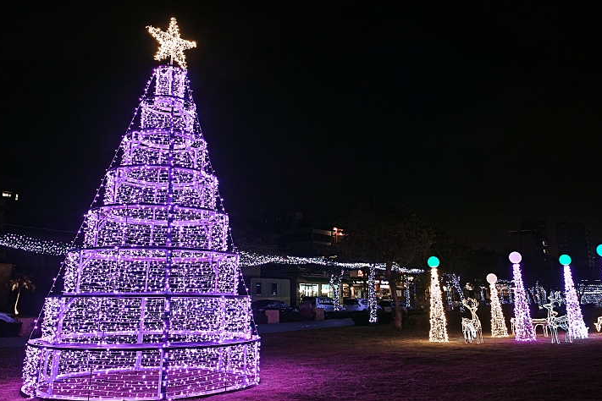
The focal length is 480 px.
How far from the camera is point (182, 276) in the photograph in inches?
423

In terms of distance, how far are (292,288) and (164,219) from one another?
4293 cm

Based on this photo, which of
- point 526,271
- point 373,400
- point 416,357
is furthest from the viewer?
point 526,271

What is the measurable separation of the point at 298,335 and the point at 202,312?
1172cm

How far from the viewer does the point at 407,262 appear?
2913 centimetres

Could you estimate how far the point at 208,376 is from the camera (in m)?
10.3

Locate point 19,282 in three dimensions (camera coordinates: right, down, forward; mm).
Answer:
(-15901, 4581, 28275)

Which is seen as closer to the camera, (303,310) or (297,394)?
(297,394)

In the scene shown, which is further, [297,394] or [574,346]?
[574,346]

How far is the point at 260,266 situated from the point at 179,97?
133 ft

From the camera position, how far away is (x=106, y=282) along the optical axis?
1037 cm

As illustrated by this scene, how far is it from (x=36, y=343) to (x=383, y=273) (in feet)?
184

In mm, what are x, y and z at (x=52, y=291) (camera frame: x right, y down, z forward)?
(-5198, 1886, 10435)

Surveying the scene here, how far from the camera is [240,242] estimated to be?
3392 cm

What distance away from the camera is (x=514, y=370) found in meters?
10.9

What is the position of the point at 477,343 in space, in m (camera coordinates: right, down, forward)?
(6.31, 5.06, 17.48)

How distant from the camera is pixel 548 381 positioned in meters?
9.31

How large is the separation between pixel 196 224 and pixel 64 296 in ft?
8.68

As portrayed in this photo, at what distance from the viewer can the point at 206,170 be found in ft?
34.2

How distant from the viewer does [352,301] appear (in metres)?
55.5

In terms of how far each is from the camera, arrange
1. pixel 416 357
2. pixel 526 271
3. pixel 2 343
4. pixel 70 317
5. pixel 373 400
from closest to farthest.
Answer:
pixel 373 400
pixel 70 317
pixel 416 357
pixel 2 343
pixel 526 271

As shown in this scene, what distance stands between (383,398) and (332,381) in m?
1.97

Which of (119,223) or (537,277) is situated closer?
(119,223)
